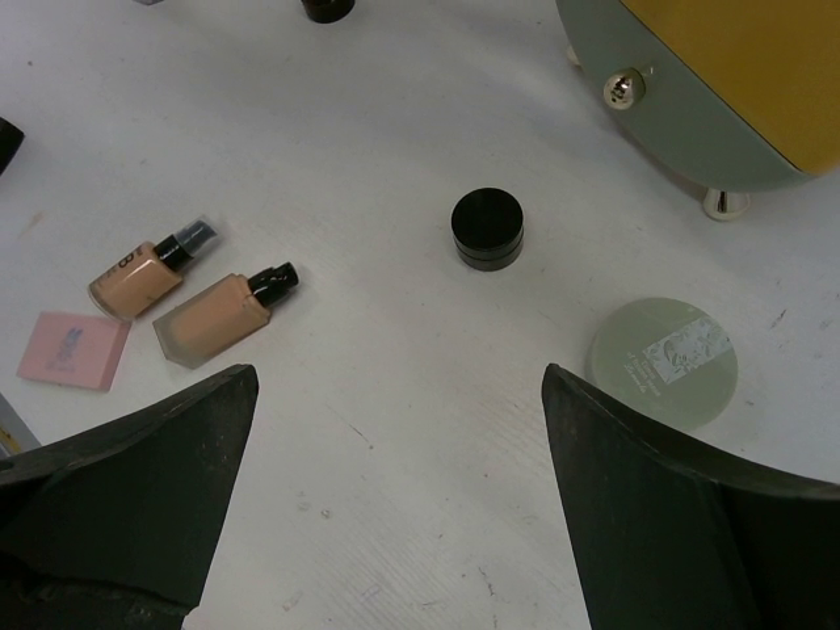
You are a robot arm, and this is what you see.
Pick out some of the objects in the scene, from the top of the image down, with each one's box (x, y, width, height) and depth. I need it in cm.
- black object: [452, 188, 72, 84], 32.0 cm
- foundation bottle: [88, 219, 129, 103], 35.6 cm
- foundation bottle: [154, 262, 145, 107], 33.5 cm
- black object: [248, 262, 51, 46], 34.2 cm
- green round container: [587, 298, 151, 132], 27.8 cm
- pink box: [17, 312, 113, 79], 37.4 cm

